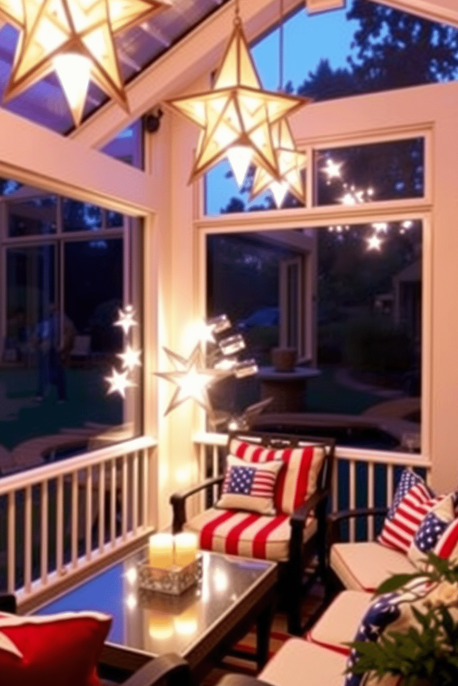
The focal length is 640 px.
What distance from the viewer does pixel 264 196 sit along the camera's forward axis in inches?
181

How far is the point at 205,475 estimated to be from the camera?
4993mm

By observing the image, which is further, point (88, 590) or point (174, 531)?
point (174, 531)

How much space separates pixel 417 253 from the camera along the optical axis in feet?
13.8

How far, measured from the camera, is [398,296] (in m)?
4.30

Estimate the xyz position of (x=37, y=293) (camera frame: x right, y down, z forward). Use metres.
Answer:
(-1.18, -0.30, 3.94)

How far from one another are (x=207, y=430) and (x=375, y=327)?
1528 mm

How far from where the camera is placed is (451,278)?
400cm

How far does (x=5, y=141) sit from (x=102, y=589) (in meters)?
2.30

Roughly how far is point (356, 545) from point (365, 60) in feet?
10.3

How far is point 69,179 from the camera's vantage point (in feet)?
12.6

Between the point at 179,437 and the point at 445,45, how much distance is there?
3.32 m

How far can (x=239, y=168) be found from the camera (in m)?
2.58

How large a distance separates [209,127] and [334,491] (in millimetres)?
2767

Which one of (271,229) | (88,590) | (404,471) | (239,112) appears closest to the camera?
(239,112)

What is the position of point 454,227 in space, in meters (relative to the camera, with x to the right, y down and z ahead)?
(1.41, -0.72, 3.98)

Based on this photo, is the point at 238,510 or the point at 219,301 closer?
the point at 238,510

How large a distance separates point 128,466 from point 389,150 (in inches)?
113

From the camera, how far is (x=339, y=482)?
4.68 m

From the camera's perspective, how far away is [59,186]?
3.85 meters

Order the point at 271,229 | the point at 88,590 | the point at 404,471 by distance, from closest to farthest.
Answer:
the point at 88,590 → the point at 404,471 → the point at 271,229

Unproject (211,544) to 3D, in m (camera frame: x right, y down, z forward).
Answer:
(-0.10, 1.17, 3.70)

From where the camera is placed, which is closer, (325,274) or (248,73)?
(248,73)
